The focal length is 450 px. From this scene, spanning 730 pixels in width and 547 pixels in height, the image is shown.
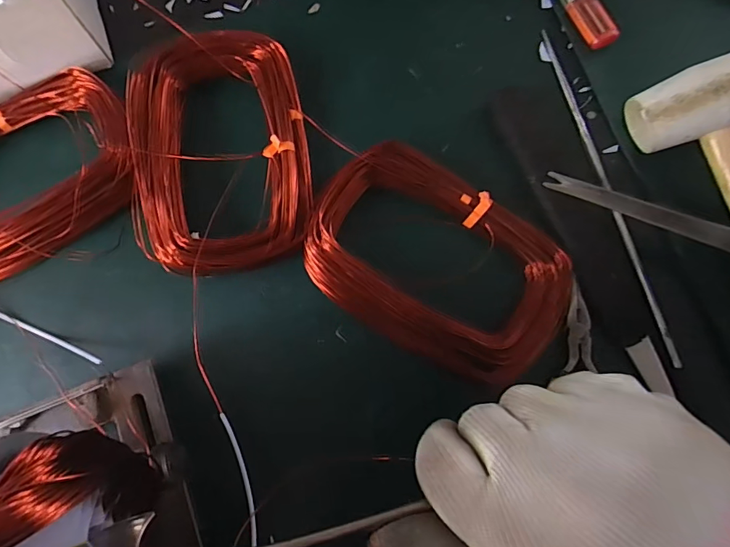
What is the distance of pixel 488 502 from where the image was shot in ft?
0.519

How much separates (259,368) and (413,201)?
16.0 centimetres

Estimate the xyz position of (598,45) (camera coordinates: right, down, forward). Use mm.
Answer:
(172, -171, 347)

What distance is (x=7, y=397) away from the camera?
0.289m

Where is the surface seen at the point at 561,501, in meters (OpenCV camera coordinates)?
(0.063, 0.074, 0.152)

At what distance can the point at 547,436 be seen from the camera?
0.556ft

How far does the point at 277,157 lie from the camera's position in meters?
0.309

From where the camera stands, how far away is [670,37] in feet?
1.111

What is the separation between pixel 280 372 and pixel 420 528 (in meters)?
0.161

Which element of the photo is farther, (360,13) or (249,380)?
(360,13)

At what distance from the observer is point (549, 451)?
164mm

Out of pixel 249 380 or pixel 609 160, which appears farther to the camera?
pixel 609 160

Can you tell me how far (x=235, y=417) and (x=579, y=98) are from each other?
34.8cm

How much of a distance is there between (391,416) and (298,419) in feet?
0.211

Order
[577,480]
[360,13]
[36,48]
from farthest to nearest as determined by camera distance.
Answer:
[360,13]
[36,48]
[577,480]

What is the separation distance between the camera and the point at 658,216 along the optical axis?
30.9 cm

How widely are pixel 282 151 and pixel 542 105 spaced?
196 millimetres

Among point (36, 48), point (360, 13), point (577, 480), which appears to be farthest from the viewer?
point (360, 13)

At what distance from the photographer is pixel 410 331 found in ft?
0.991

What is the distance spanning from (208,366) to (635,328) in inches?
11.61

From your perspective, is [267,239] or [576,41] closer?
[267,239]

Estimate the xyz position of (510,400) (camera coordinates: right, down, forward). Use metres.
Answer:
(0.060, 0.053, 0.195)

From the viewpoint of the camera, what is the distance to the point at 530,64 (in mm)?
353
